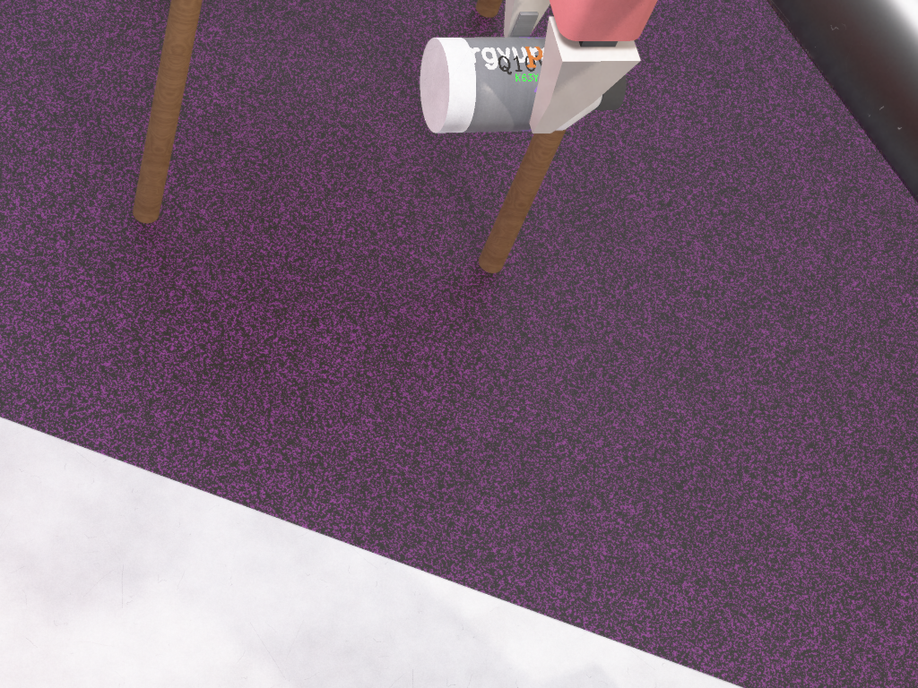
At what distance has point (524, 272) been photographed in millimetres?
2148

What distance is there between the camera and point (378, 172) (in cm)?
217.4

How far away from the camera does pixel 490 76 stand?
3.413 ft

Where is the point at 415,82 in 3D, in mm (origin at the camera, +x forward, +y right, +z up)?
(2260, -51, 304)

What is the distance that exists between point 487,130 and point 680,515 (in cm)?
103.0

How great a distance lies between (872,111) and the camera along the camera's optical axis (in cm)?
74.7

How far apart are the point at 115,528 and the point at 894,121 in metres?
0.61

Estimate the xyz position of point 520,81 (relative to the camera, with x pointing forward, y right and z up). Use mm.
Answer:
(1046, 33, 142)

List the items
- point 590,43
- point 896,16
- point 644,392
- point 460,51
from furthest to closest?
point 644,392
point 460,51
point 590,43
point 896,16

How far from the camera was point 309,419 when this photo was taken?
6.485ft

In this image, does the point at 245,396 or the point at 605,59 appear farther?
the point at 245,396

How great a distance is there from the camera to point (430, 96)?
41.90 inches

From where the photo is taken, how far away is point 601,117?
2303mm

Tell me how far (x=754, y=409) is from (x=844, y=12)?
55.08 inches

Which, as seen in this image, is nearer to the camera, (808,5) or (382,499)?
(808,5)

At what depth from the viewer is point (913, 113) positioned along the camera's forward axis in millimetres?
727

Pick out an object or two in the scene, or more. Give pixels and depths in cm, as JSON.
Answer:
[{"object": "bottle", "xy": [489, 84], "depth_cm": 104.0}]

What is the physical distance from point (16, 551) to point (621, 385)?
1.05 m
